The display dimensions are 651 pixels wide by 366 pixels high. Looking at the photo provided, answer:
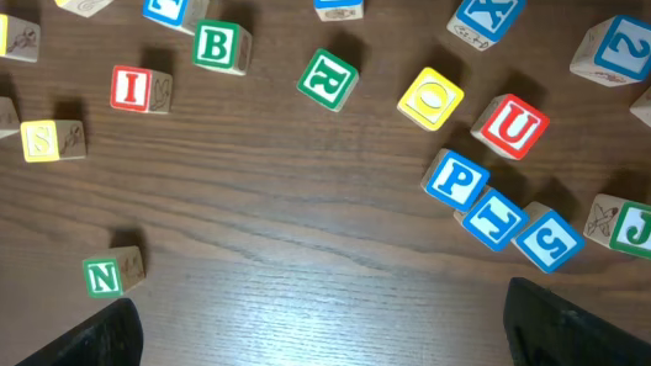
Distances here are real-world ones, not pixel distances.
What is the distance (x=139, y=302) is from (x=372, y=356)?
0.638 feet

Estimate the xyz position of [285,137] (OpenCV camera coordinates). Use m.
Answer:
(-0.030, -0.034, 0.294)

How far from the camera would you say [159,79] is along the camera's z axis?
28.2 centimetres

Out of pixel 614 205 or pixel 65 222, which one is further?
pixel 65 222

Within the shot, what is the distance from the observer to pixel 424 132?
28.1 cm

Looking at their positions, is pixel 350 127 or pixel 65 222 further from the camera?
pixel 65 222

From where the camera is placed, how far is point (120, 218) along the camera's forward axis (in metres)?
0.320

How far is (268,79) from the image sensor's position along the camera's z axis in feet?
0.953

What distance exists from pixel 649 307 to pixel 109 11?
44.2cm

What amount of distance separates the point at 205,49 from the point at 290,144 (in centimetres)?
8.8

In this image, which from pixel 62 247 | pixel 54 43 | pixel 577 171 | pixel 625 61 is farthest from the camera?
pixel 62 247

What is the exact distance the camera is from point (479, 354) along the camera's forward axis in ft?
0.973

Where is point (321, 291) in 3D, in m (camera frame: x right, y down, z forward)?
(-0.004, 0.082, 0.306)

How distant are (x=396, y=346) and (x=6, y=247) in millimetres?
342

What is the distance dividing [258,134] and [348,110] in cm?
6.9

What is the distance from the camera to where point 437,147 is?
0.923 ft

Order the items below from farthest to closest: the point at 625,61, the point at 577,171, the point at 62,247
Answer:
1. the point at 62,247
2. the point at 577,171
3. the point at 625,61

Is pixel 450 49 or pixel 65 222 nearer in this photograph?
pixel 450 49

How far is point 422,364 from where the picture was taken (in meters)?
0.303

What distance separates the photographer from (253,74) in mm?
291

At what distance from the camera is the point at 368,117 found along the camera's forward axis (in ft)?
0.934

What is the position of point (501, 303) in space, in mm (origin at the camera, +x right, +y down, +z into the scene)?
(125, 86, 290)

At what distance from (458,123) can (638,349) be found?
0.227 metres
